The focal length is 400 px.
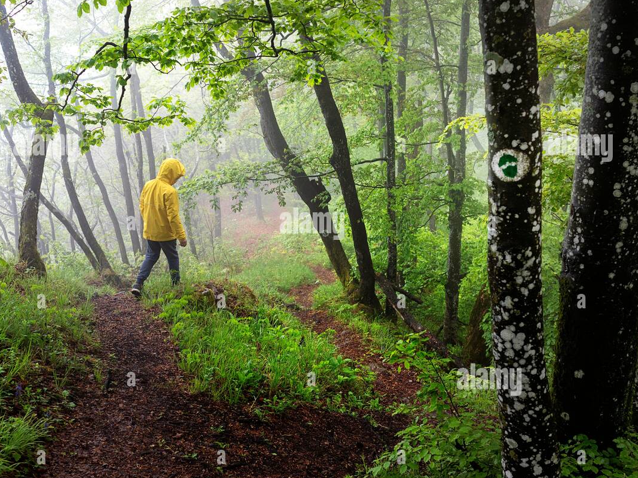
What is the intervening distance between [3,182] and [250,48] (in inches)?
1415

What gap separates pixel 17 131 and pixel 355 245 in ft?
105

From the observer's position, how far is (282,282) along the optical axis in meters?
12.5

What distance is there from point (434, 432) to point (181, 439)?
7.12 feet

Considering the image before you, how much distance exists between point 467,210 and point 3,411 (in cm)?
835

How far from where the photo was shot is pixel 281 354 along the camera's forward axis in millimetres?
5219

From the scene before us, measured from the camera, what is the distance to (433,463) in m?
3.14

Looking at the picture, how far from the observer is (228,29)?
4.36m

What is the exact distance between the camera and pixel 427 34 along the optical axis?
13.0m

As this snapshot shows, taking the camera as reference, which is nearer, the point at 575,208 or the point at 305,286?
the point at 575,208

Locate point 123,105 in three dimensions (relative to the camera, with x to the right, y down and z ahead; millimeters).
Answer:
(-11902, -8140, 24750)

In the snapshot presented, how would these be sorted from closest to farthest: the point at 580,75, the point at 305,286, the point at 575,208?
the point at 575,208 < the point at 580,75 < the point at 305,286

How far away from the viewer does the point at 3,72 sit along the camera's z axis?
21.4 ft

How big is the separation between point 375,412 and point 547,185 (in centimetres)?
412

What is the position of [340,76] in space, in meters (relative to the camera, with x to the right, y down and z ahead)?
(0.44, -3.33, 8.42)

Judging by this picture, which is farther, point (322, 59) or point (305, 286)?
point (305, 286)

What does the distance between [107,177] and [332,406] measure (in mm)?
38472

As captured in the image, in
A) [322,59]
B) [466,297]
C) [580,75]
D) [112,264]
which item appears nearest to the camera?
[580,75]

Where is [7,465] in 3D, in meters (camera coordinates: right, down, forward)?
(-2.04, 1.49, 2.56)

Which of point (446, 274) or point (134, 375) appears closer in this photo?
point (134, 375)

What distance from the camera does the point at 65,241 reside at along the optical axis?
34977mm

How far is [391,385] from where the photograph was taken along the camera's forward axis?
19.2 feet

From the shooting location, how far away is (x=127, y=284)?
474 inches
